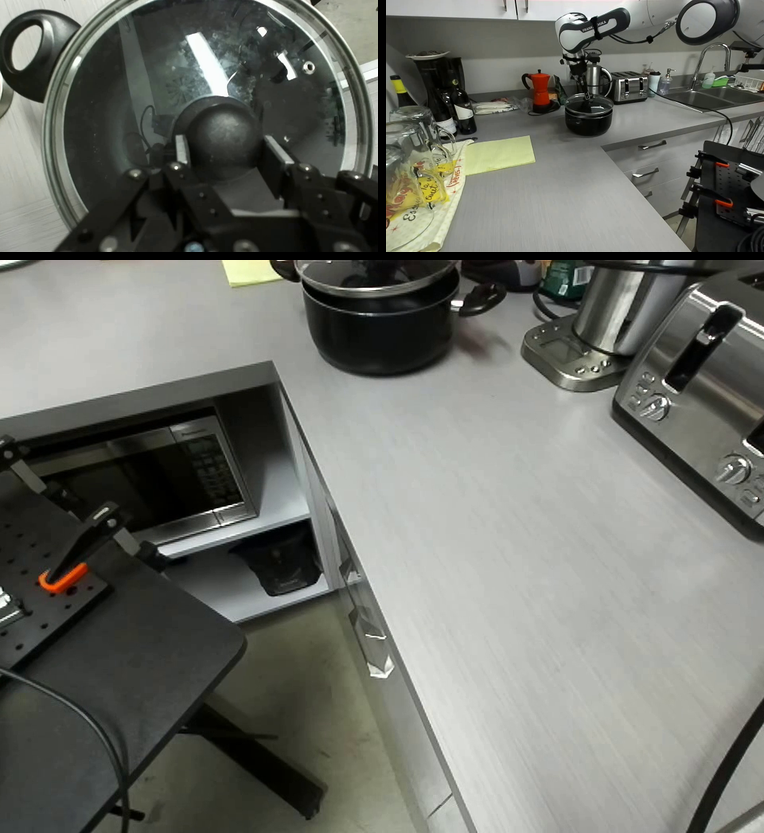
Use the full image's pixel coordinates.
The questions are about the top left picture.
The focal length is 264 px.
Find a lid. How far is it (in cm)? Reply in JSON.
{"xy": [158, 64], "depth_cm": 21.5}
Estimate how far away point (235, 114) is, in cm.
16.2
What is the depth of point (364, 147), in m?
0.215
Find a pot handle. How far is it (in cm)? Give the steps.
Location: (56, 46)
Endpoints: (12, 88), (50, 10)
Span in pixels = √((50 - 12)² + (88 - 10)²) = 87 px
Actual span ≈ 7.8 cm
Depth = focal length × actual span / span in pixels = 264 × 7.8 / 87 = 23.7 cm
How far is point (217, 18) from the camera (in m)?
0.216
